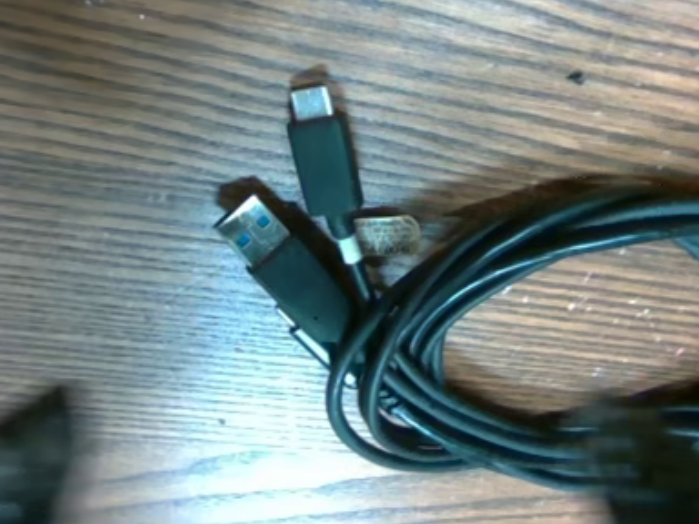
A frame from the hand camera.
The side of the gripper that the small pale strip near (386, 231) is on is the right.
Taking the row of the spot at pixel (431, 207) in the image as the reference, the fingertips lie below it.
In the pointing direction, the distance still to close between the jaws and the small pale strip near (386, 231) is 5.4cm.
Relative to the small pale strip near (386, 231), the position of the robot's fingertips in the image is lower.
